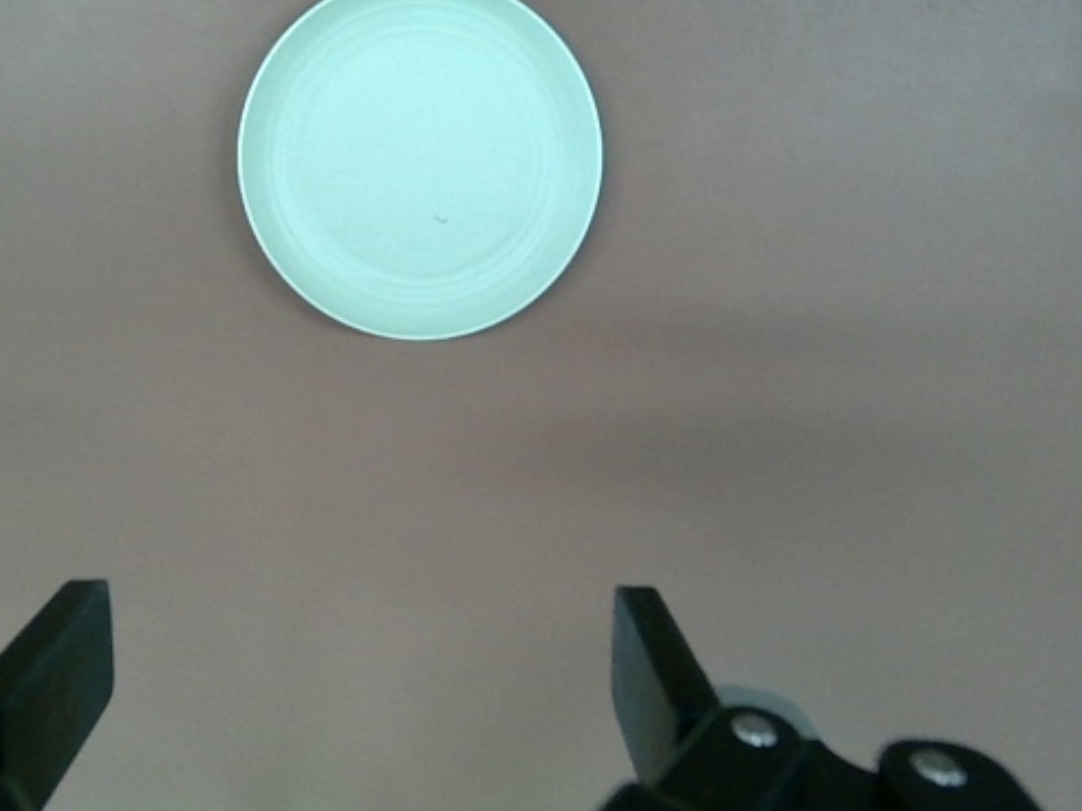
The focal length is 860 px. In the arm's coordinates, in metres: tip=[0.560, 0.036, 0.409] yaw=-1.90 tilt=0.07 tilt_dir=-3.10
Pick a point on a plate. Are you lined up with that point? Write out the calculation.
Plate: pixel (424, 135)
Spot straight below the gripper: (388, 277)
Gap right in the picture ≈ 0.025 m
Gap up in the picture ≈ 0.091 m
Picture right, in the arm's axes = (cos(yaw), sin(yaw)) = (cos(-1.90), sin(-1.90)) = (-0.323, -0.946)
Picture up, in the arm's axes = (-sin(yaw), cos(yaw)) = (0.946, -0.323)
Move = gap right * picture right + gap up * picture up = 0.025 * (-0.323, -0.946) + 0.091 * (0.946, -0.323) = (0.078, -0.053) m
New position = tip + move = (0.560, 0.036) + (0.078, -0.053) = (0.638, -0.017) m
Distance to move = sqrt(0.078^2 + (-0.053)^2) = 0.094 m
Lined up (within 0.02 m)? 0.094 >= 0.02, so no
